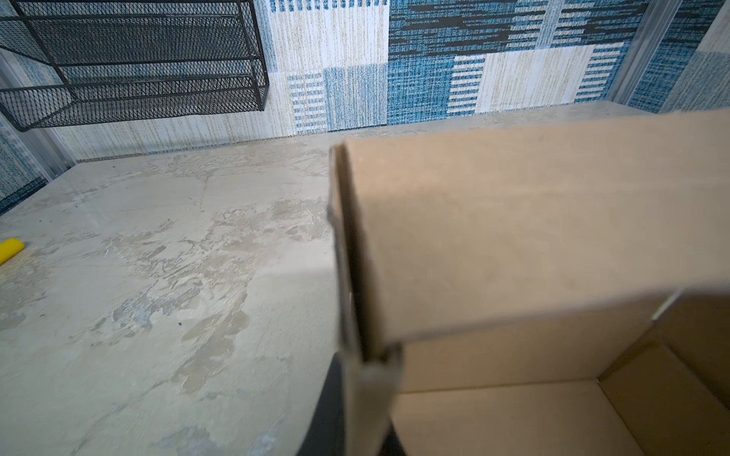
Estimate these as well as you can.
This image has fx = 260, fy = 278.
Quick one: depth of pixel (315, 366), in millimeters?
170
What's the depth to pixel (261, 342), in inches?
7
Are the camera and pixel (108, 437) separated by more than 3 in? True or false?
True
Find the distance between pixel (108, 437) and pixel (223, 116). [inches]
19
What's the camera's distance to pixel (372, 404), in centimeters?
6
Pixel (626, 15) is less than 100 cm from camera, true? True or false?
True
